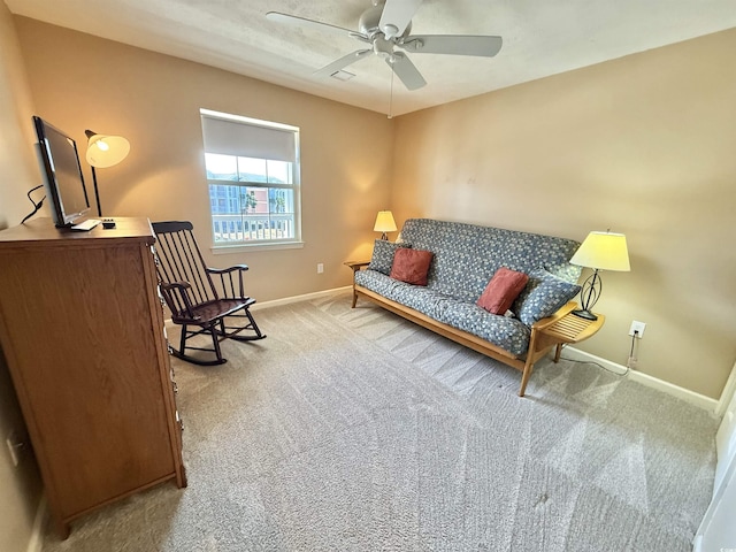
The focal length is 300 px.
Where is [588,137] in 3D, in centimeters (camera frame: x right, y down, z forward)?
(176, -111, 236)

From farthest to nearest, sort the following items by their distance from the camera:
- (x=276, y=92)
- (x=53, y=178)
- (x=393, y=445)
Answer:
1. (x=276, y=92)
2. (x=393, y=445)
3. (x=53, y=178)

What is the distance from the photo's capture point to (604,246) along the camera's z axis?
2.06 metres

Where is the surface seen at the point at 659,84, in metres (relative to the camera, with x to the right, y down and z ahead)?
(1.98, -1.30, 2.01)

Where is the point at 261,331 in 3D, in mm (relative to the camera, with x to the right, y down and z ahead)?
(-1015, 532, 2822)

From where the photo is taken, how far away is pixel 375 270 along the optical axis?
3.39 meters

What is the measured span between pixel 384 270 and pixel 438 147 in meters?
1.59

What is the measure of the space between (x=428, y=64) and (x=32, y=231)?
2637 mm

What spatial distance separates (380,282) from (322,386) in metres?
1.31

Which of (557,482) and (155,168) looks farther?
(155,168)

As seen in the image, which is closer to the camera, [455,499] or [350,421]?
[455,499]

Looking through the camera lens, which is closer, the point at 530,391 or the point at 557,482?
the point at 557,482

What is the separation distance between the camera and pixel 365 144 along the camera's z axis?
3.74m

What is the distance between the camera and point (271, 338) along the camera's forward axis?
269 centimetres

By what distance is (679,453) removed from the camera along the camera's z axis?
165 cm

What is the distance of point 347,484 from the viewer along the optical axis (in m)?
1.38

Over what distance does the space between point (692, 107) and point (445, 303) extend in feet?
6.74

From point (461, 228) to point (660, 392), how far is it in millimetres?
2033

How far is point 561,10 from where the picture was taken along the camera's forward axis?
5.35ft

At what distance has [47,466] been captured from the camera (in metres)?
1.07

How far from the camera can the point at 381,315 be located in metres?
3.34

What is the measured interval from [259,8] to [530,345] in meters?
2.71

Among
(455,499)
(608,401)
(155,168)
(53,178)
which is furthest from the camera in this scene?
(155,168)
